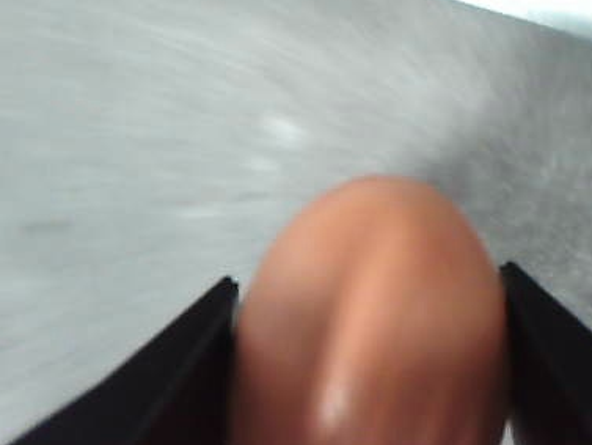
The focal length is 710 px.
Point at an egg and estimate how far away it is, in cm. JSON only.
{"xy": [371, 362], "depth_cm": 8.7}
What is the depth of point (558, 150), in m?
0.174
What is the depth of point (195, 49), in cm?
19.2
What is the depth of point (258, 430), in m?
0.092
